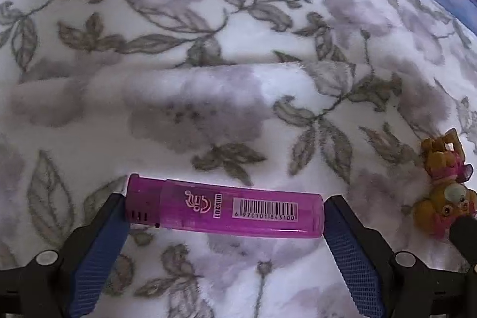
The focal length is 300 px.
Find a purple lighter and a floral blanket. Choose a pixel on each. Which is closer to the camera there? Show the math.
Purple lighter: pixel (225, 207), depth ≈ 10.6 cm
Floral blanket: pixel (169, 8), depth ≈ 18.2 cm
Compare the depths: 10.6 < 18.2
Answer: purple lighter
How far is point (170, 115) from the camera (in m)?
0.155
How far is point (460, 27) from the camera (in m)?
0.252
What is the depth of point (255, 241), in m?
0.139
